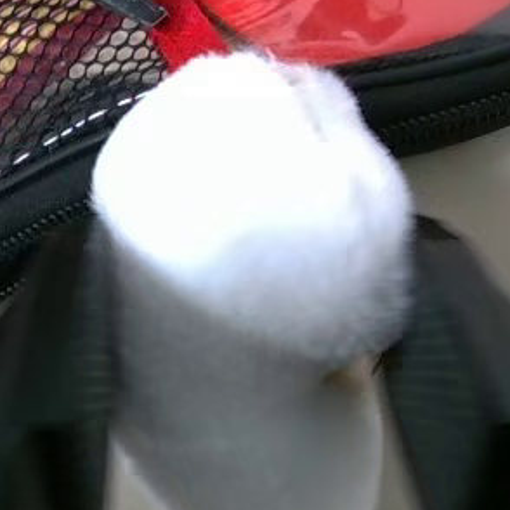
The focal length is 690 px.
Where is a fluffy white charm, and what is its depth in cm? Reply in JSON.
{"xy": [255, 209], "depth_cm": 7.3}
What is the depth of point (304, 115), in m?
0.07
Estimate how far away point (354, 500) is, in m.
0.09
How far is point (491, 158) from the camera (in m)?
0.13
